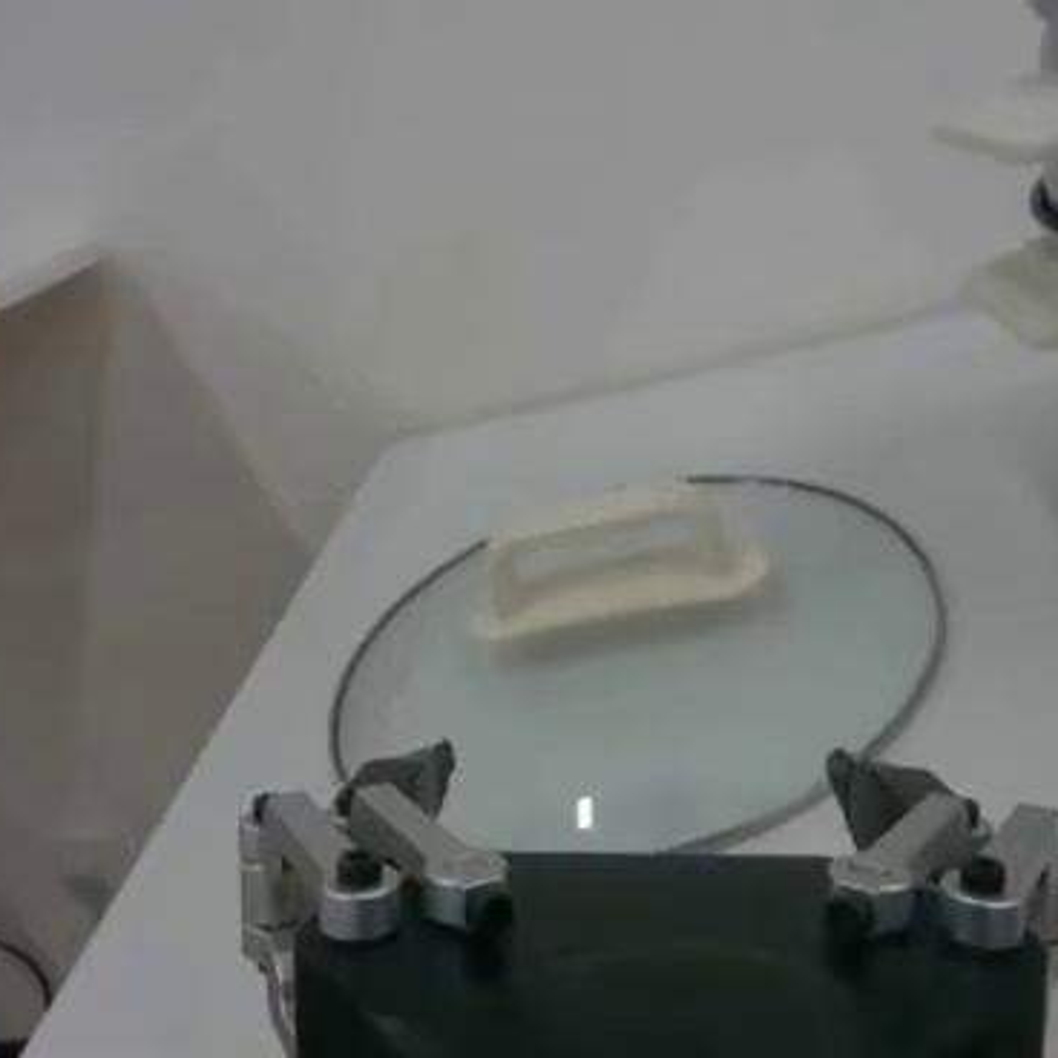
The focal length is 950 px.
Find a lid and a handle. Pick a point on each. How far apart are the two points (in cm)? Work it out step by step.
Lid: at (682, 633), depth ~ 43.4 cm
Handle: at (633, 553), depth ~ 41.4 cm
Gap in the image plane ~ 4.4 cm
Depth gap = 43.4 - 41.4 = 2.0 cm
Distance = sqrt(gap in the image plane**2 + depth gap**2) = sqrt(4.4**2 + 2.0**2) = 4.8 cm
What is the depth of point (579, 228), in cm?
68.3
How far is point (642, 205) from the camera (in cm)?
67.3
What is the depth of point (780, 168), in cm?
65.5
